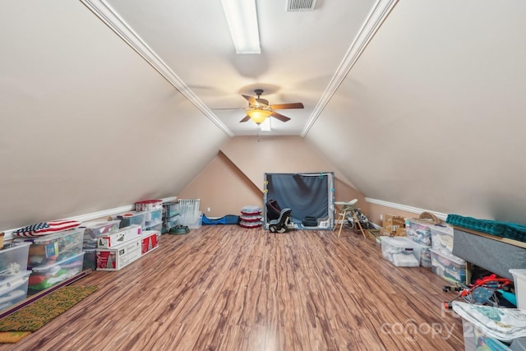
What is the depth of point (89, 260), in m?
3.248
